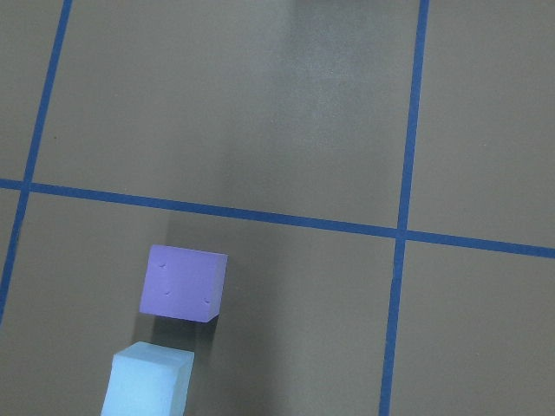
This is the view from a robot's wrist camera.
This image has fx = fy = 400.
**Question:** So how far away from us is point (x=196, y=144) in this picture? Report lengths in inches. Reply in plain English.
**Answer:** Relative to the camera, point (x=196, y=144) sits at a depth of 16.9in.

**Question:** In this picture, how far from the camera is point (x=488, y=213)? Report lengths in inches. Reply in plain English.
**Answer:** Measured from the camera, point (x=488, y=213) is 16.1in away.

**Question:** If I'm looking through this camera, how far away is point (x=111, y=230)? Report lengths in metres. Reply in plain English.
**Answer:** The range from the camera to point (x=111, y=230) is 0.420m.

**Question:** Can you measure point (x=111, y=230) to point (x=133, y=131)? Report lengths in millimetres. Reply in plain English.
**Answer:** Measured in 3D, the distance from point (x=111, y=230) to point (x=133, y=131) is 109mm.

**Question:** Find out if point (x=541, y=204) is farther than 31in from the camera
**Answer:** No

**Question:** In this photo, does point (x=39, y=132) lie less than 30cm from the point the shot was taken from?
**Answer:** No

